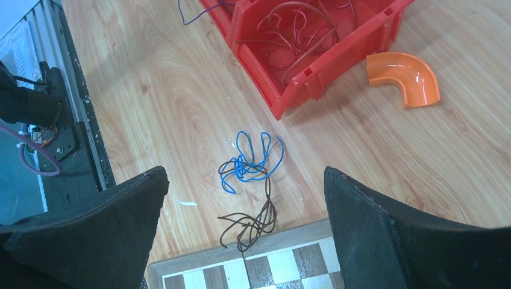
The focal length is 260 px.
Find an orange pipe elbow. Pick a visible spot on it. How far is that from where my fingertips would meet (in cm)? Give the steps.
Where the fingertips would meet: at (242, 174), depth ≈ 14.9 cm
Orange pipe elbow: at (396, 68), depth ≈ 28.2 cm
Ahead = object depth - fingertip depth = 28.2 - 14.9 = 13.3 cm
Right of the fingertips ≈ 16.4 cm
Down from the fingertips ≈ -10.0 cm
Total distance = sqrt(ahead^2 + right^2 + down^2) = sqrt(13.3^2 + 16.4^2 + (-10.0)^2) = 23.4 cm
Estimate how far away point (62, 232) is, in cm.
6.9
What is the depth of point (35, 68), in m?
0.556
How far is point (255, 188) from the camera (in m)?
0.334
